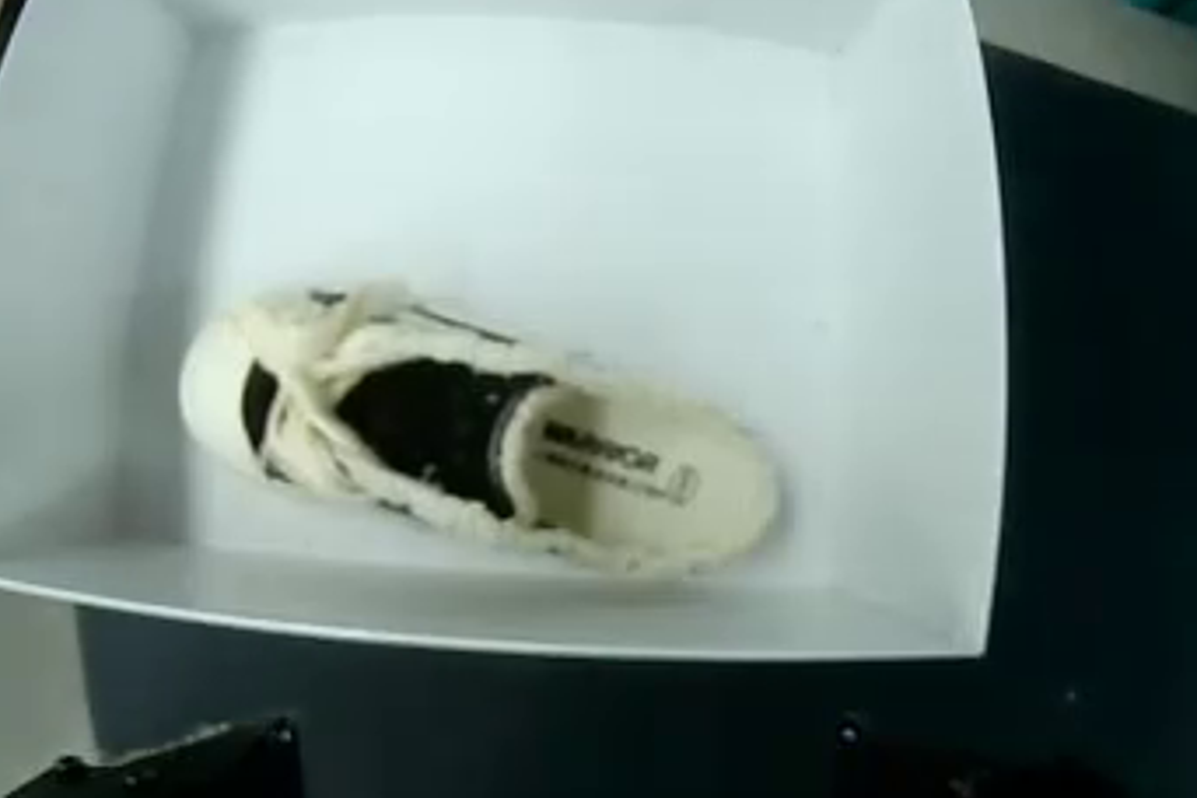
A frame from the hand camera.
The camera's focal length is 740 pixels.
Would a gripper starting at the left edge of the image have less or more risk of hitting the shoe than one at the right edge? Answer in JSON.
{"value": "more"}
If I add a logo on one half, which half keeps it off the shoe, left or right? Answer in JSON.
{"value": "right"}
